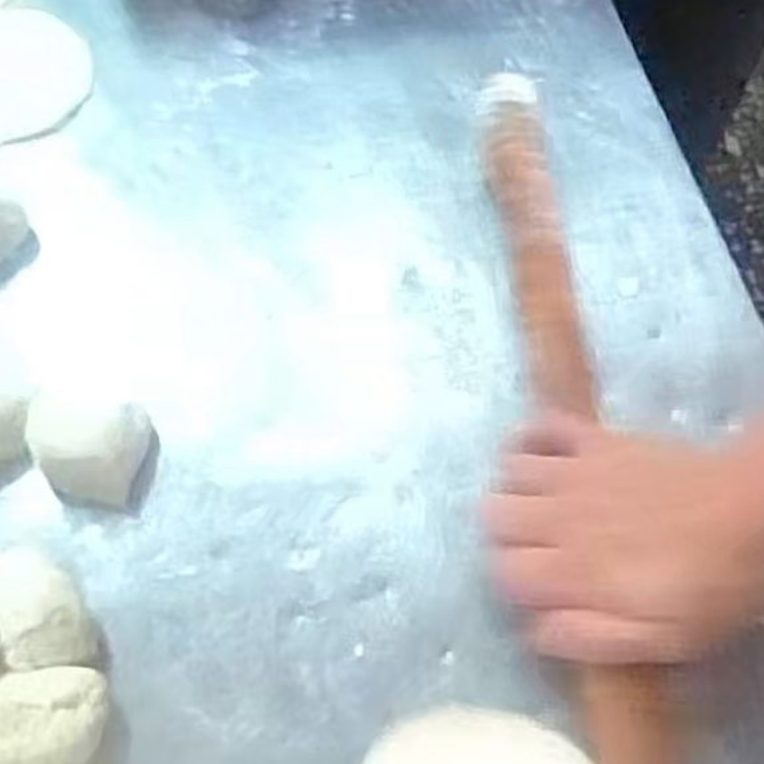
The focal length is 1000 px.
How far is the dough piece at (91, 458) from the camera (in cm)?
45.6
